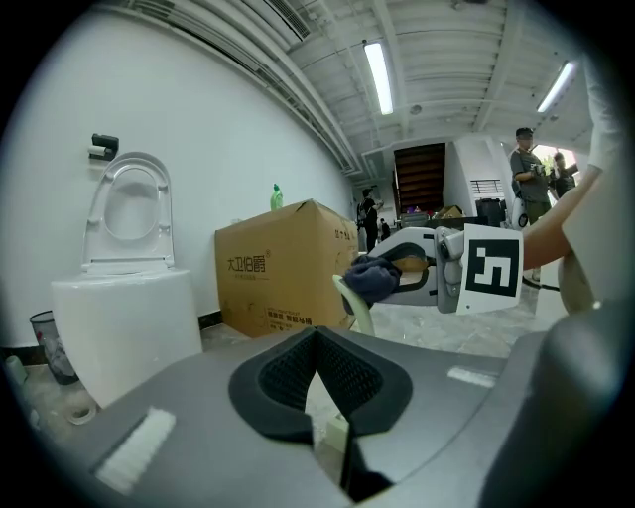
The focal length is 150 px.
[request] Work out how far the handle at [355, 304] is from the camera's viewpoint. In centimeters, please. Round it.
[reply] About 20 cm
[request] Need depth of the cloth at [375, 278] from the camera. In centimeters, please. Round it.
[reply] About 18 cm
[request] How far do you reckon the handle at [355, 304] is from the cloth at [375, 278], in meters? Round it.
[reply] About 0.05 m
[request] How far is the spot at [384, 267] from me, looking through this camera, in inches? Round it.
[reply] About 8 in
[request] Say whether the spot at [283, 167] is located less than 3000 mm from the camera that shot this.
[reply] Yes
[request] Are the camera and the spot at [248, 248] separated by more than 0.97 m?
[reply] No
